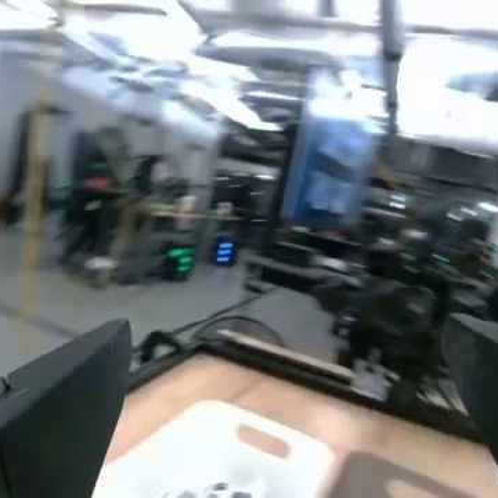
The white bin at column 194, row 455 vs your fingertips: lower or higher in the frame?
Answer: The white bin at column 194, row 455 is lower in the frame.
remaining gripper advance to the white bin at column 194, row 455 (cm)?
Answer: Along where the gripper points, the separation between its tips and the white bin at column 194, row 455 is 23.5cm.
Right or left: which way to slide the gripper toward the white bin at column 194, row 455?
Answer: With the gripper as reference, the white bin at column 194, row 455 sits to the left.
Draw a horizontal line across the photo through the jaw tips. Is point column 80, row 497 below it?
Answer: Yes.
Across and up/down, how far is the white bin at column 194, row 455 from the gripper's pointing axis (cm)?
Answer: To line the gripper up with the white bin at column 194, row 455 in its own frame, it should move 5.7cm to the left and 26.9cm down.
